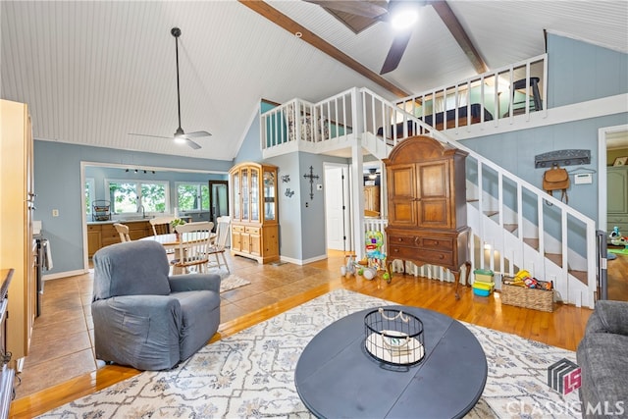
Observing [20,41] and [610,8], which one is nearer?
[610,8]

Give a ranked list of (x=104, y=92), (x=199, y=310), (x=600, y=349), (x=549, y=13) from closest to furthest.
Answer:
(x=600, y=349), (x=199, y=310), (x=549, y=13), (x=104, y=92)

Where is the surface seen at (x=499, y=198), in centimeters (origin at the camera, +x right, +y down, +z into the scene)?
(233, -14, 326)

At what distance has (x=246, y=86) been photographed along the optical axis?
5.39 m

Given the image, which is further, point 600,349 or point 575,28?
point 575,28

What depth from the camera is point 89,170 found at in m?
6.95

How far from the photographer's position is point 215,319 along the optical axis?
236 cm

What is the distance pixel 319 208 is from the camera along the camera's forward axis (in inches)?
218

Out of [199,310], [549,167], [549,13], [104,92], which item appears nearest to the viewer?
[199,310]

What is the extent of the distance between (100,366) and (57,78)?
4.31 meters

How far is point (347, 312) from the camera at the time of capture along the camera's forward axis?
2.89m

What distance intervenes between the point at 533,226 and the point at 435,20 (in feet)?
11.6

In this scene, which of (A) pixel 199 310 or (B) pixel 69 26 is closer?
(A) pixel 199 310

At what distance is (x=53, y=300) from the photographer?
3.55 metres

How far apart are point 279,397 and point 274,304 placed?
1518 mm

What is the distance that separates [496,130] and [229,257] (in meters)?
5.65

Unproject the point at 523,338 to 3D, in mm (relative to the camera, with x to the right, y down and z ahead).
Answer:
(1831, 1124, 2270)

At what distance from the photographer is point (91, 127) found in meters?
4.78

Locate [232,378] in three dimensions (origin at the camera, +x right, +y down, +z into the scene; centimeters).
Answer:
(-59, 121, 186)

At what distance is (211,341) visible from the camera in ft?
7.73

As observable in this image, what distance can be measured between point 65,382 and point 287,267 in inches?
130

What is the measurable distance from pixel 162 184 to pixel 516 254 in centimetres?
899

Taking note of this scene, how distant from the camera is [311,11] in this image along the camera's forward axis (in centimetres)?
418
